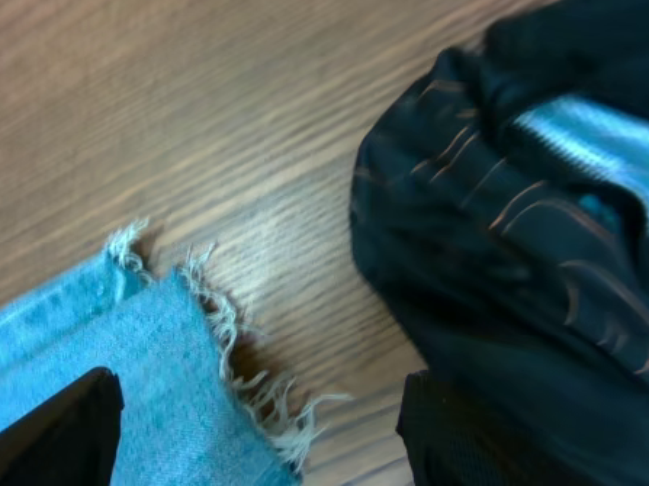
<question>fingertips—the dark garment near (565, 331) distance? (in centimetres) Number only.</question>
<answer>12.2</answer>
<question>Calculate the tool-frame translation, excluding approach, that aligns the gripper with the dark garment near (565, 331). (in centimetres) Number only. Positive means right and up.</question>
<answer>[10.4, -2.9]</answer>
